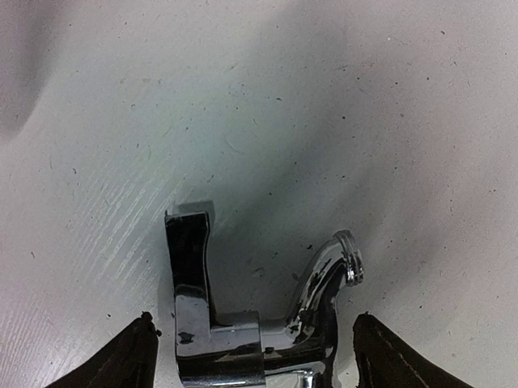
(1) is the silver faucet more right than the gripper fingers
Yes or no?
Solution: No
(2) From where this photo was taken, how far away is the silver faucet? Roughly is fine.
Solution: 3 inches
